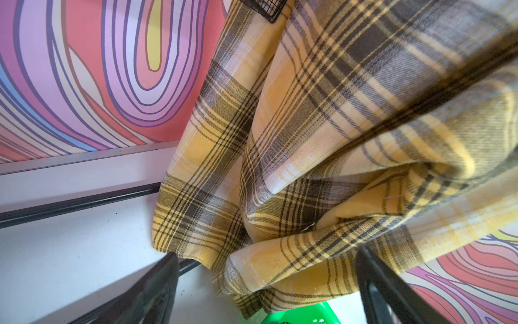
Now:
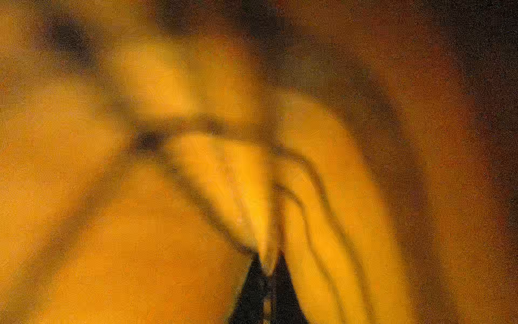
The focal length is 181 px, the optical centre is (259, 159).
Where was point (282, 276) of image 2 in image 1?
on the gripper
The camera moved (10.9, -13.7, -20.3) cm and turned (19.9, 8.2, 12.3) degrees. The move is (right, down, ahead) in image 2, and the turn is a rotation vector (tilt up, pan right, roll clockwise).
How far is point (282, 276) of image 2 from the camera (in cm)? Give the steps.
Match in image 1: it moves with the camera, so can't triangulate
Estimated depth ≈ 7.4 cm
